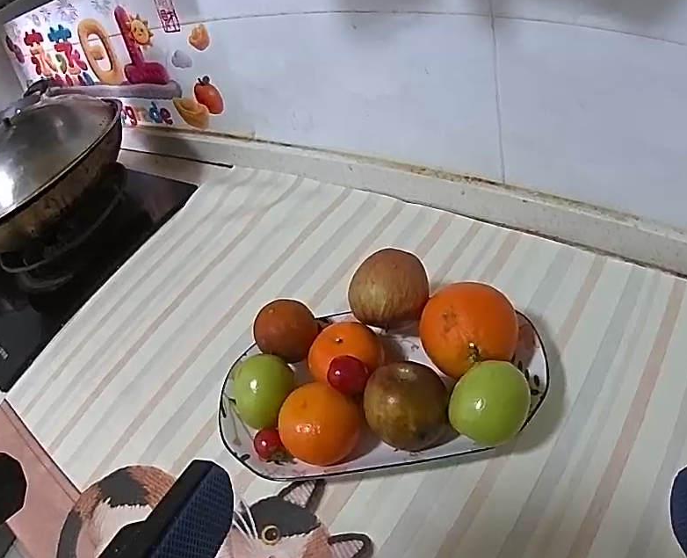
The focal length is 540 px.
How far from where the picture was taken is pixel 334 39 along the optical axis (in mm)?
543

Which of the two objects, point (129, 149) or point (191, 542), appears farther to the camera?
point (129, 149)

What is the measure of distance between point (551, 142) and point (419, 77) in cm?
14.7

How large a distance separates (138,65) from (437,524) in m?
0.80

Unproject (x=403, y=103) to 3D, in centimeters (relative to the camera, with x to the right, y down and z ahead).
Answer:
(5.9, -18.6, 55.4)

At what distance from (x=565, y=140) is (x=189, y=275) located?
0.45 m

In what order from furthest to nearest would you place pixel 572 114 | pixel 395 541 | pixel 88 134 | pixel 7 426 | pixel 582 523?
pixel 88 134 > pixel 7 426 > pixel 572 114 > pixel 395 541 > pixel 582 523

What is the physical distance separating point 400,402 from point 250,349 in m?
0.17

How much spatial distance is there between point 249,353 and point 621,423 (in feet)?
1.08

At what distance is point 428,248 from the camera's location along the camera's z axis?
573mm

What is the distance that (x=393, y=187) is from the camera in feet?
2.09

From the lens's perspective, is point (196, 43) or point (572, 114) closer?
point (572, 114)

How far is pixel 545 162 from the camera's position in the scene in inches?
19.53

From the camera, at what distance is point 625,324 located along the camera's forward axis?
440mm

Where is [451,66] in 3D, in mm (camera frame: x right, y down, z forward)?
(96, -204, 485)

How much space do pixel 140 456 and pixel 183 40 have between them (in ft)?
1.77

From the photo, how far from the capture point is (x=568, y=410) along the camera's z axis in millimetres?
398

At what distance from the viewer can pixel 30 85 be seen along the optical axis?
3.716 ft

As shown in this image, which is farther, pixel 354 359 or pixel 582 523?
pixel 354 359

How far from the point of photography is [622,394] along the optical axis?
39.3 cm

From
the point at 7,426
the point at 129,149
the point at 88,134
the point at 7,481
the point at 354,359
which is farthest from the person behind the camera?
the point at 129,149

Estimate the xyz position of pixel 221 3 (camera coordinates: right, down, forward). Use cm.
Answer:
(-16.3, -33.6, 60.0)

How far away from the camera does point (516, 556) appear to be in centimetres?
32.9
